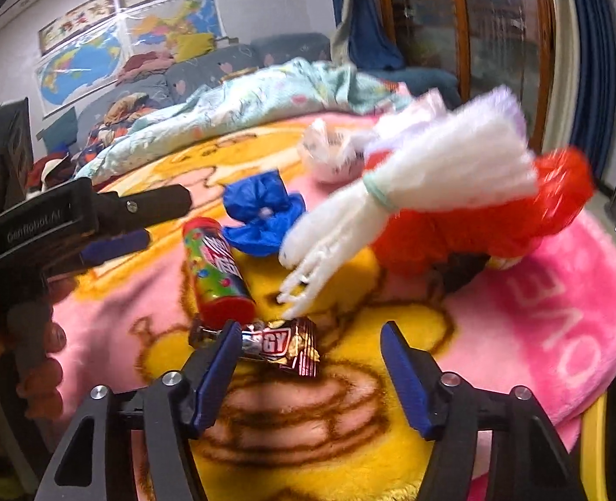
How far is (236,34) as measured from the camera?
2.136 metres

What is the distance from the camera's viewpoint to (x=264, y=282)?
0.176 meters

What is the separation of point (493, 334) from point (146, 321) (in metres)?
0.227

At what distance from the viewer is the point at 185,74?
188.8 cm

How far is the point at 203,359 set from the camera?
0.084 m

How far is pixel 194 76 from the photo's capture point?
6.327ft

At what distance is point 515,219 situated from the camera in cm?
9.1

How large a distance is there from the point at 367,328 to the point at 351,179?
0.511ft

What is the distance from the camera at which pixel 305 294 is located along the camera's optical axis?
0.128m

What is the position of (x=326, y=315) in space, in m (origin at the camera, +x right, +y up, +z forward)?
(0.010, -0.037, 0.149)

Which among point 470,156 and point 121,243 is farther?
point 121,243

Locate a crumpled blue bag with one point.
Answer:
[262, 215]

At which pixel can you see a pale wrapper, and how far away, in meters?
[331, 156], 0.212 meters

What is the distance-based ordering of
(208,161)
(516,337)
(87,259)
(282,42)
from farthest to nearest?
1. (282,42)
2. (208,161)
3. (87,259)
4. (516,337)

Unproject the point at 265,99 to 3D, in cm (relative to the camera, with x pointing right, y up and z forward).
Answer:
(-8.5, 30.2, 46.9)

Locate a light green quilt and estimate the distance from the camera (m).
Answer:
(248, 100), 0.473 m

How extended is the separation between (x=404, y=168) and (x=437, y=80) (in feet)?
7.077

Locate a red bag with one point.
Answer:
(488, 222)

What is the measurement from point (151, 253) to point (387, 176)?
0.220 m

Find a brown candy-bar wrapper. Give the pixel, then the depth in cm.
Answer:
(286, 346), 12.5 cm

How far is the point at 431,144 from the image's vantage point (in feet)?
0.303

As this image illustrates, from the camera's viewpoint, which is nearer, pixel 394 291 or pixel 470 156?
pixel 470 156
